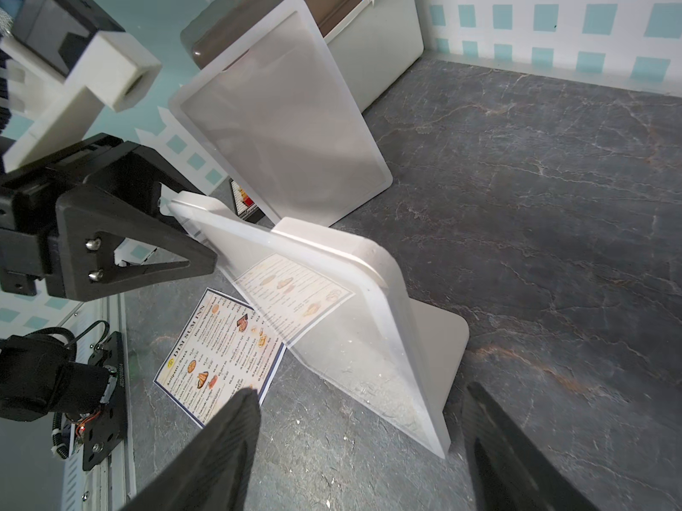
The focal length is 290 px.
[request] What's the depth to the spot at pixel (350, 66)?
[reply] about 43.9 centimeters
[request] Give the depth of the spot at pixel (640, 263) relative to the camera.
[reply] about 22.4 centimeters
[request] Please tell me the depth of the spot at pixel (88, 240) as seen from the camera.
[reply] about 17.4 centimeters
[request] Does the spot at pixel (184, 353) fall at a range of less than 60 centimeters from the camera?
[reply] yes
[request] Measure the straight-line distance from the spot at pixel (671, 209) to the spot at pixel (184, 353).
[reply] about 58.4 centimeters
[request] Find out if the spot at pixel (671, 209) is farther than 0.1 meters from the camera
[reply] yes
